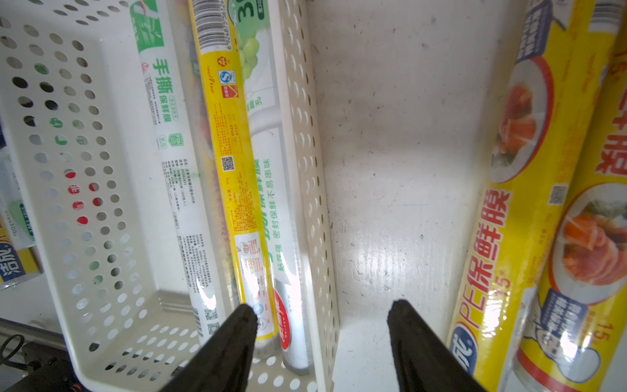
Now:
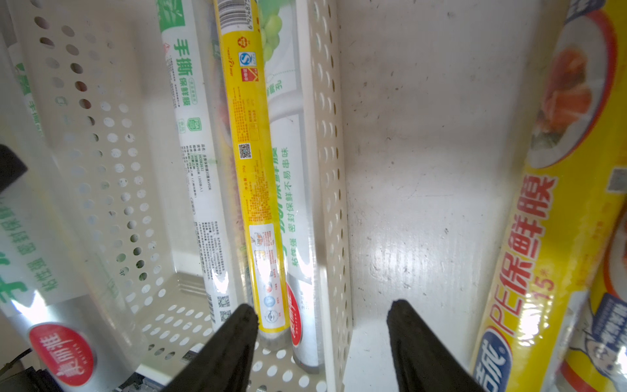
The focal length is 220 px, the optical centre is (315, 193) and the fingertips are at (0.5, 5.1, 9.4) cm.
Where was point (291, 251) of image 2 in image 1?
[277, 256]
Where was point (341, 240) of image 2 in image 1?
[323, 243]
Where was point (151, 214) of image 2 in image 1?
[129, 233]
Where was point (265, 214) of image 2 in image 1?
[249, 223]
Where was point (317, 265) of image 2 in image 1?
[302, 268]
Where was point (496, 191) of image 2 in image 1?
[464, 201]
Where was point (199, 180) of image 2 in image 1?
[182, 194]
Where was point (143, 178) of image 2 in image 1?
[120, 196]
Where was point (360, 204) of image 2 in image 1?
[344, 212]
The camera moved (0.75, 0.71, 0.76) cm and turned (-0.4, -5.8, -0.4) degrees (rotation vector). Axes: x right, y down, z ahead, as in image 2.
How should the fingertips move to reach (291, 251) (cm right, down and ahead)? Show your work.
Same point in image 1: (277, 256)
Lens distortion: small
Without the rotation = (277, 256) rotated by (0.4, 5.8, 0.4) degrees = (299, 253)
Shift in x = 299 - 291 = 8 px, too small to triangulate
Estimated depth ≈ 16.1 cm
Right of the camera ≈ -1.7 cm
Down from the camera ≈ 3.9 cm
Offset = (right, down, depth) - fingertips = (-1.7, 3.9, 16.1) - (0.5, 5.1, 9.4) = (-2.2, -1.2, 6.7) cm
Would closing now pinch that exact spot? no
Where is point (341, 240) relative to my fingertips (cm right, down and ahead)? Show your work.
Same point in image 1: (323, 243)
Lens distortion: small
Without the rotation = (323, 243) rotated by (0.4, 5.8, 0.4) degrees = (345, 242)
Shift in x = 345 - 341 = 4 px, too small to triangulate
Estimated depth ≈ 16.2 cm
Right of the camera ≈ 1.9 cm
Down from the camera ≈ 3.2 cm
Offset = (right, down, depth) - fingertips = (1.9, 3.2, 16.2) - (0.5, 5.1, 9.4) = (1.4, -1.9, 6.8) cm
Would closing now pinch that exact spot? no
